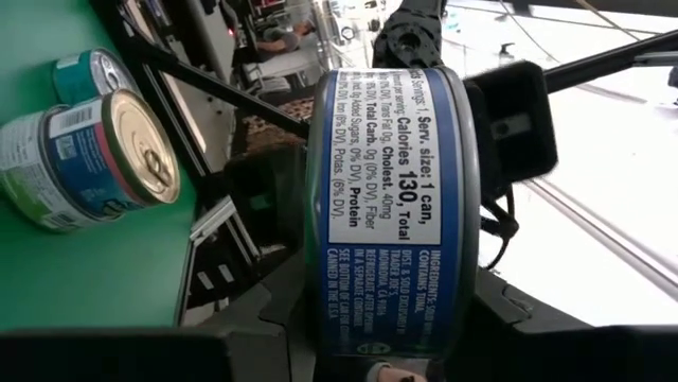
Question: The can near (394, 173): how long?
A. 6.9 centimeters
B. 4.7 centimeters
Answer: A

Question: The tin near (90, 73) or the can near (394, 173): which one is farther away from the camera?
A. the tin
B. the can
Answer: A

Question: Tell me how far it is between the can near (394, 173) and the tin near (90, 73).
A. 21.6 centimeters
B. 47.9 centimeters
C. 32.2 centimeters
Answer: C

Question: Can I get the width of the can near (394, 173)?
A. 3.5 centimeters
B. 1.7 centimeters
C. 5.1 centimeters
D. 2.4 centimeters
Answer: A

